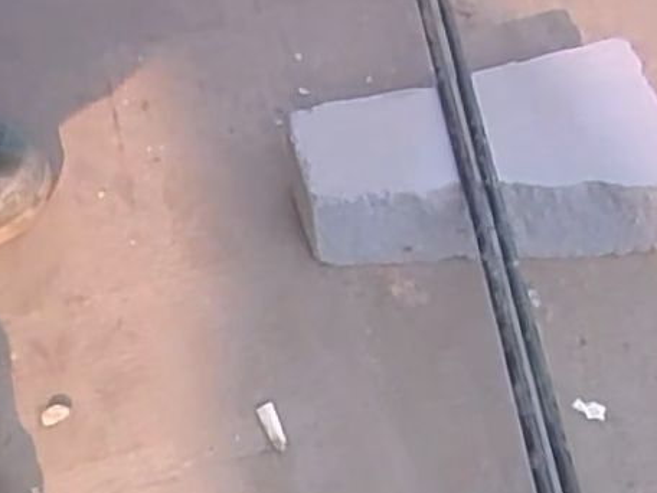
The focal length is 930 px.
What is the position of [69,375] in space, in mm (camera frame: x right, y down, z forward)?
(-156, 78, 562)

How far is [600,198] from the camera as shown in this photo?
0.551 meters

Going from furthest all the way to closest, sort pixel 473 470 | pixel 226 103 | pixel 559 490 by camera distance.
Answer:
pixel 226 103 > pixel 473 470 > pixel 559 490

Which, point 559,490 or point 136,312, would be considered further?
point 136,312

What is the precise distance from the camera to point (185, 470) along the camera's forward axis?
0.533 metres

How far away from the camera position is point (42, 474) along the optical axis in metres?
0.533

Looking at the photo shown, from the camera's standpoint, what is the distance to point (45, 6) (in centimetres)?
73.8

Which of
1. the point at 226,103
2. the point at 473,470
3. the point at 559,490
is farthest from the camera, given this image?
the point at 226,103

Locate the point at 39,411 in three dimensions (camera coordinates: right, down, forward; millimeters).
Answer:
(-173, 99, 555)

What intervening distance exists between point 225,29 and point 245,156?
0.399 feet

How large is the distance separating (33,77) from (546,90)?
38.0 cm

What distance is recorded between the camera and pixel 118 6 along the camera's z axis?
0.730m

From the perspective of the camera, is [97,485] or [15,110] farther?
[15,110]

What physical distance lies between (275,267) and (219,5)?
245mm

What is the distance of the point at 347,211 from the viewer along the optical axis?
1.785 feet

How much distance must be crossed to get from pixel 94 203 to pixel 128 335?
0.351 ft

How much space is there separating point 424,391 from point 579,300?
11.7 centimetres

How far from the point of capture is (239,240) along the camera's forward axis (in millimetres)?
612

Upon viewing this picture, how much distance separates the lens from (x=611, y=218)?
0.567 metres

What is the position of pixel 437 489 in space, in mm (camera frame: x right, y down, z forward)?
(61, 135, 523)

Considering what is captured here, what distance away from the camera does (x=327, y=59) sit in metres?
0.685

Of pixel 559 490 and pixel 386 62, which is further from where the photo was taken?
pixel 386 62

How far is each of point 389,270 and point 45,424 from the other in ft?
0.751
